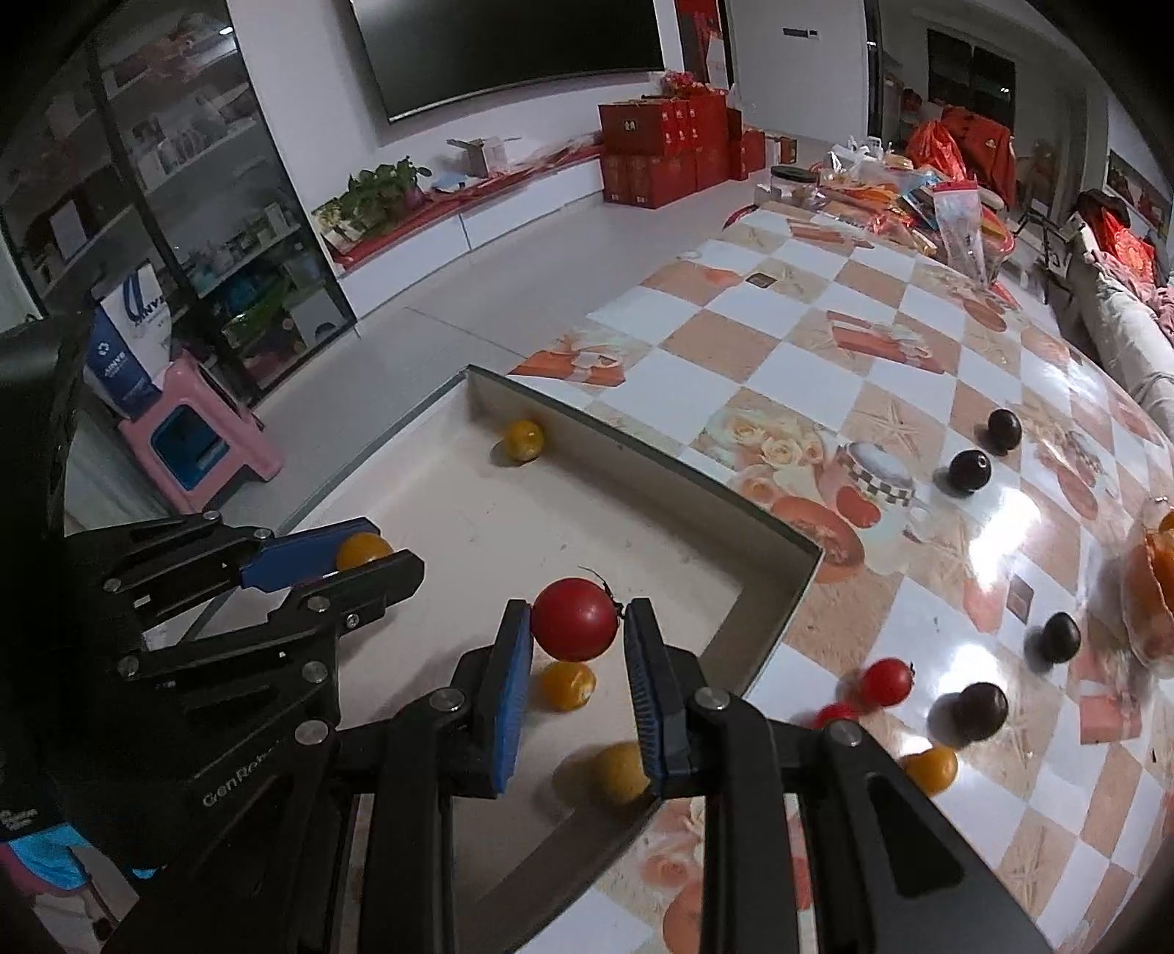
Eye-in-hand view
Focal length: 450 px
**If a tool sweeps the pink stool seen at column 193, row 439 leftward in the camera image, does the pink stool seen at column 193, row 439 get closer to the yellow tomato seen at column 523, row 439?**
no

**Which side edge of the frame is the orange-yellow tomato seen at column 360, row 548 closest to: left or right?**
left

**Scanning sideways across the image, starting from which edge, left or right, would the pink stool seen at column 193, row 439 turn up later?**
right

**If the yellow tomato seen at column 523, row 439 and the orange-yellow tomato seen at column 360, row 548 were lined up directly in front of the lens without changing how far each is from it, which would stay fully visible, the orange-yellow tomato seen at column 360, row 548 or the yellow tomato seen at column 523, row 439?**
the orange-yellow tomato

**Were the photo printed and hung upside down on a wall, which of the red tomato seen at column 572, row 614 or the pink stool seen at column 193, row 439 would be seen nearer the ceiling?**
the red tomato

